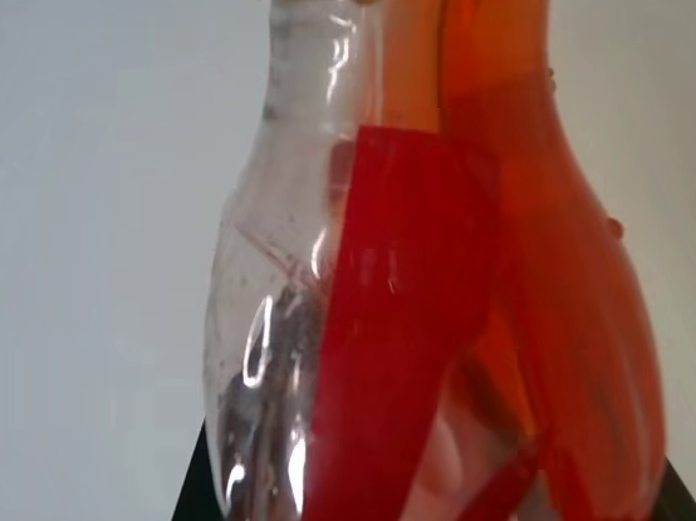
Comparing how far the spot at (57, 299) and the spot at (410, 461) are from the camera, the nearer is the spot at (410, 461).
From where the picture was taken, the spot at (341, 440) is about 7 centimetres away.
Of the spot at (392, 411) and the spot at (336, 499), the camera is closer to the spot at (336, 499).
Depth-wise, the spot at (564, 161) exceeds the spot at (382, 475) by 13 centimetres.
The segment joining the spot at (57, 299) and the spot at (336, 499) has a length of 36 centimetres.
In the real scene, the spot at (382, 475) and the spot at (392, 411) are separated by 2 centimetres, point to point.
In the real scene, the spot at (410, 461) and the spot at (564, 161) are separated by 16 centimetres, point to point.
